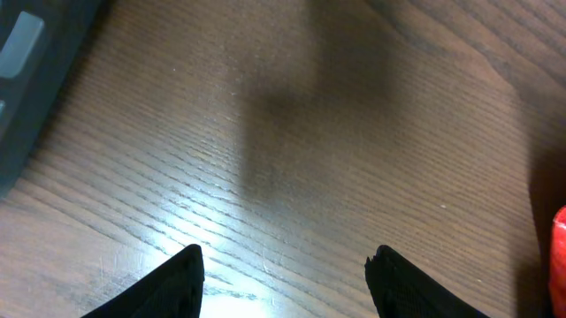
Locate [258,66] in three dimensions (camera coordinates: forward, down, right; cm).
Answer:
(16.9, -5.4, -1.5)

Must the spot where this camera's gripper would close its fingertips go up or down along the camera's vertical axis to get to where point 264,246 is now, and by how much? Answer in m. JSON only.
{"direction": "down", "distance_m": 0.020}

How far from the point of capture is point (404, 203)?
0.600 ft

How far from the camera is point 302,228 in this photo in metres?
0.18

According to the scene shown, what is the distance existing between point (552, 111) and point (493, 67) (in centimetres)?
5.0

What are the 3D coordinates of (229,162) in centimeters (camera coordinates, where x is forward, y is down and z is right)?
(17.2, 0.2, -3.3)

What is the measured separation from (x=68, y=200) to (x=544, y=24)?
0.31 metres

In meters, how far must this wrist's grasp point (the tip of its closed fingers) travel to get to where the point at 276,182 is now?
0.08

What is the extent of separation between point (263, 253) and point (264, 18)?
5.53 inches

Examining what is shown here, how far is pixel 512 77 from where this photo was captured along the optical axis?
18.1 cm

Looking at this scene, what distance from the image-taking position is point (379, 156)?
0.18 meters

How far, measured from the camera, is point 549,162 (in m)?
0.19

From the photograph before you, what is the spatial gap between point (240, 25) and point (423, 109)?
12.2 centimetres

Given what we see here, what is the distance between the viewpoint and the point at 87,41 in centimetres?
16.0

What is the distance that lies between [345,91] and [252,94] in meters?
0.06

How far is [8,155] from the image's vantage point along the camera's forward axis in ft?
0.47

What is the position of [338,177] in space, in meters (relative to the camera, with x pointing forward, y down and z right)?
(0.178, 0.012, 0.033)

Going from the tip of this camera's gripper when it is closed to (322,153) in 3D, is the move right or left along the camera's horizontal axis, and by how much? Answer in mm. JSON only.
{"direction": "right", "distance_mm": 24}

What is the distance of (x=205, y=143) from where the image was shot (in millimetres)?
170

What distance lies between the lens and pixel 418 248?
186 millimetres

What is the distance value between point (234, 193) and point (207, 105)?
0.178 ft

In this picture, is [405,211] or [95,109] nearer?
[95,109]

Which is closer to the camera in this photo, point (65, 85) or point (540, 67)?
point (65, 85)

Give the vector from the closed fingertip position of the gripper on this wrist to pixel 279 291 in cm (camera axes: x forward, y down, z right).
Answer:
(8.6, 5.0, -0.2)
